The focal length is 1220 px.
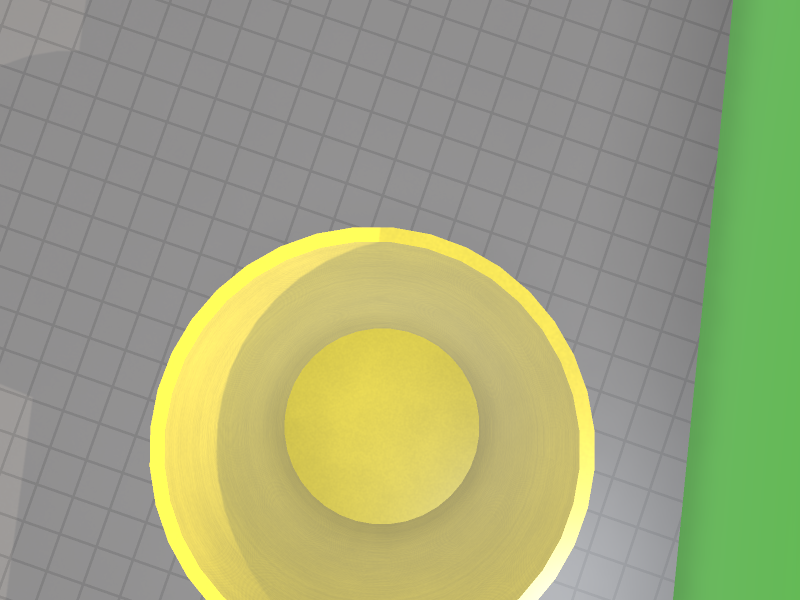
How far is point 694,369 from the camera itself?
0.36 m

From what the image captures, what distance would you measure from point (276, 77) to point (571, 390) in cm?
16.3

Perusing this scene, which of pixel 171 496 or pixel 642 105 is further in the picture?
pixel 642 105

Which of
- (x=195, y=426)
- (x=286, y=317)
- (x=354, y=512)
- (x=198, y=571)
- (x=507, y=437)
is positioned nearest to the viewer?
(x=198, y=571)

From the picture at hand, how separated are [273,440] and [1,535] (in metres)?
0.09

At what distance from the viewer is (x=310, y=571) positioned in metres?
0.29

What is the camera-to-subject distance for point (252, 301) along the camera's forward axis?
0.854 feet

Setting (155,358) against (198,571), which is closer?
(198,571)

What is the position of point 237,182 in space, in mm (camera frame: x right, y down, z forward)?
(-48, -35, 363)

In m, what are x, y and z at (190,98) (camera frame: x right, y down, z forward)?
(-0.063, -0.060, 0.364)

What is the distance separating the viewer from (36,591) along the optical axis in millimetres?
355

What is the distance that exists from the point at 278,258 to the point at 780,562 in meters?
0.13

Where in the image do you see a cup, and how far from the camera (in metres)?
[372, 428], 0.354 metres

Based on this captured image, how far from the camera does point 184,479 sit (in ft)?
0.84

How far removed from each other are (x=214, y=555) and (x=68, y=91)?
17.0 centimetres

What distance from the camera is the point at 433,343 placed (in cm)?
35.5

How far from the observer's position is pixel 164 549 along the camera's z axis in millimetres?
356

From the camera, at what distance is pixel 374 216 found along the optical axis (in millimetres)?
362
